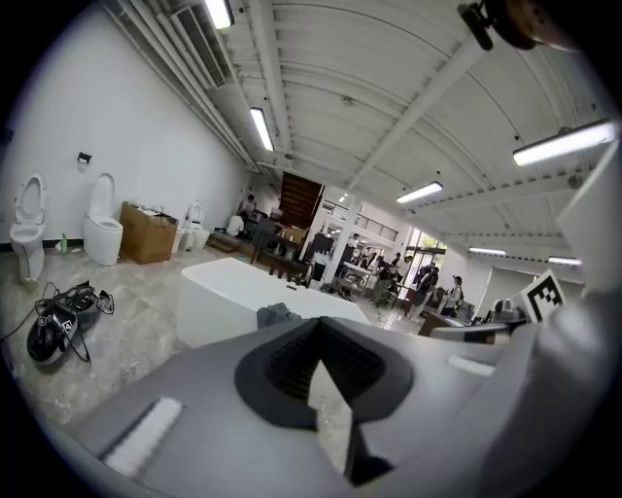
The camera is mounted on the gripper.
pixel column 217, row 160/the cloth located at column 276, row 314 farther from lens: Pixel column 217, row 160
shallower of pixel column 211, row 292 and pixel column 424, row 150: Pixel column 211, row 292
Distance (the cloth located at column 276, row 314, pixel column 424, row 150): 2.7m
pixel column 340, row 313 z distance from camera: 1.2m
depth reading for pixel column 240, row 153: 3.1m
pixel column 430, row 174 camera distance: 2.0m
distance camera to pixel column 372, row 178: 3.1m
